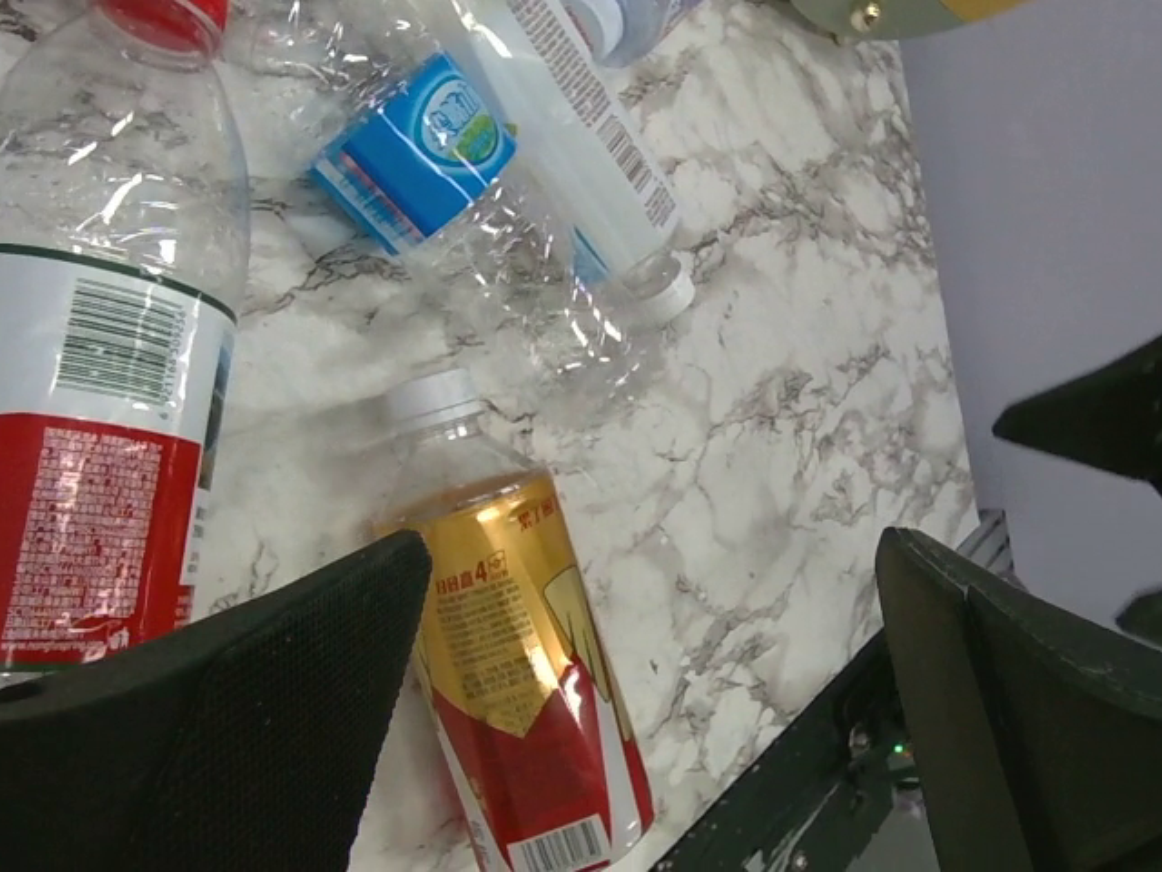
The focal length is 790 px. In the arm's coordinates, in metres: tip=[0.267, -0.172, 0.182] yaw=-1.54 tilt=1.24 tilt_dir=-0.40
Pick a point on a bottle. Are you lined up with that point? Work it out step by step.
Bottle: pixel (89, 258)
Going straight down, the gripper lands at: (254, 558)
Gap right in the picture ≈ -0.066 m
Gap up in the picture ≈ 0.066 m
Picture right, in the arm's axes = (cos(yaw), sin(yaw)) = (cos(-1.54), sin(-1.54)) = (0.031, -1.000)
Picture up, in the arm's axes = (-sin(yaw), cos(yaw)) = (1.000, 0.031)
Move = gap right × picture right + gap up × picture up = -0.066 × (0.031, -1.000) + 0.066 × (1.000, 0.031) = (0.064, 0.068) m
Target = tip + move = (0.267, -0.172) + (0.064, 0.068) = (0.331, -0.104) m
Distance to move = √(0.064² + 0.068²) = 0.093 m
Lined up (within 0.02 m)? 0.093 ≥ 0.02, so no
